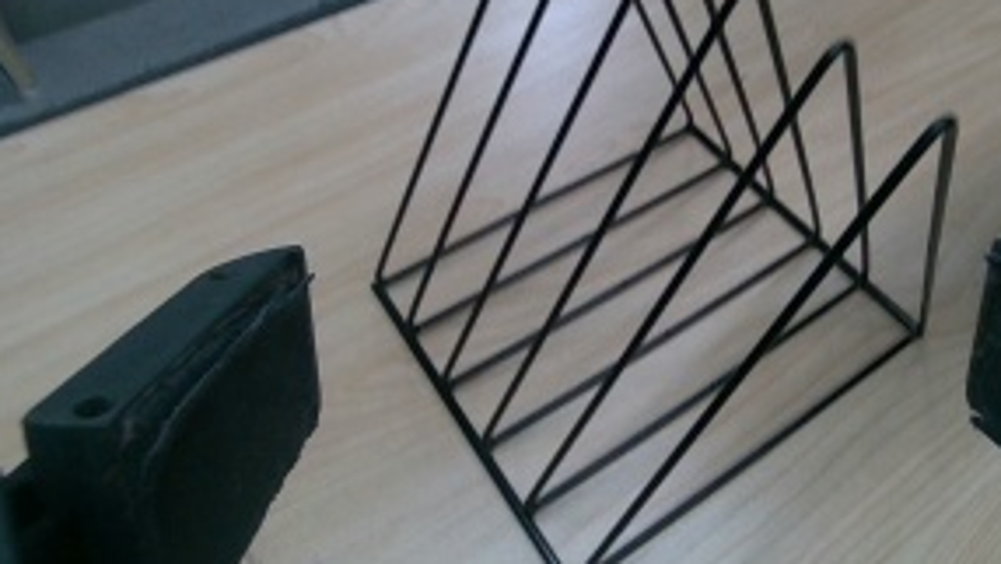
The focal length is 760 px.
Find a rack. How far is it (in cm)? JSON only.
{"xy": [631, 246], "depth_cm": 36.4}
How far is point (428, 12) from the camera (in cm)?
47.6
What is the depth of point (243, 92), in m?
0.426
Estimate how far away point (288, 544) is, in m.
0.279
